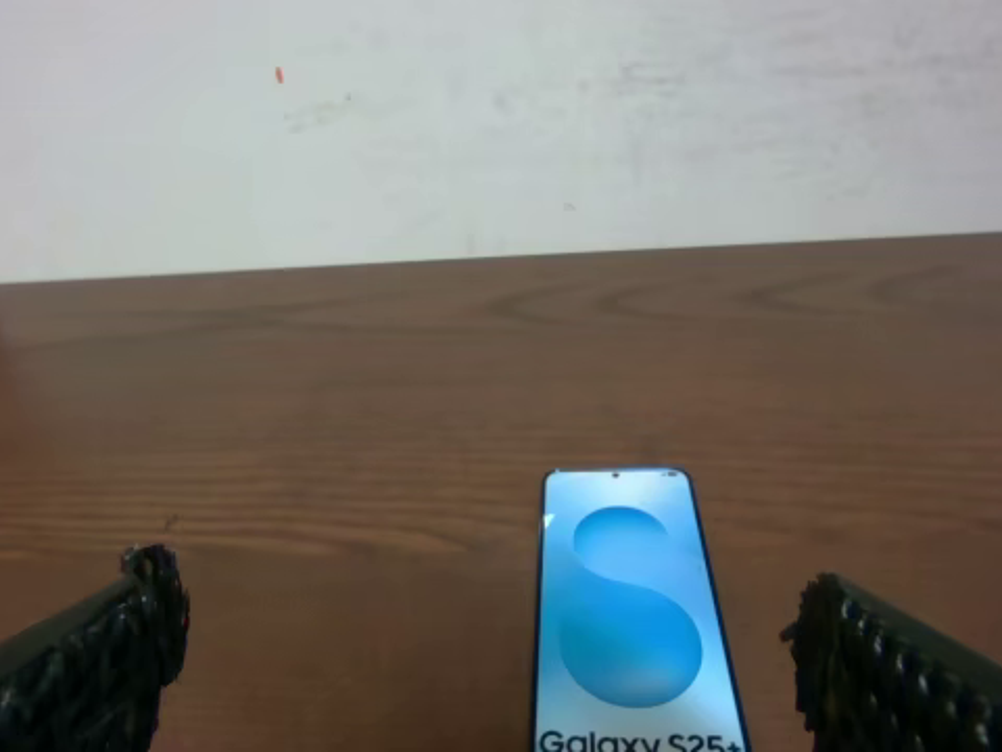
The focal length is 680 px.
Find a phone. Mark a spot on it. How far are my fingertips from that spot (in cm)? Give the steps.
Where the fingertips would meet: pixel (482, 617), depth ~ 9.5 cm
Phone: pixel (635, 675), depth ~ 25.3 cm
Ahead = object depth - fingertip depth = 25.3 - 9.5 = 15.8 cm
Right of the fingertips ~ 5.6 cm
Down from the fingertips ~ 7.8 cm
Straight-line distance = sqrt(ahead**2 + right**2 + down**2) = sqrt(15.8**2 + 5.6**2 + 7.8**2) = 18.5 cm
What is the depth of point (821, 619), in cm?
9.2
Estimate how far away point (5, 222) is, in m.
0.618
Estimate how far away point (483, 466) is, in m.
0.373
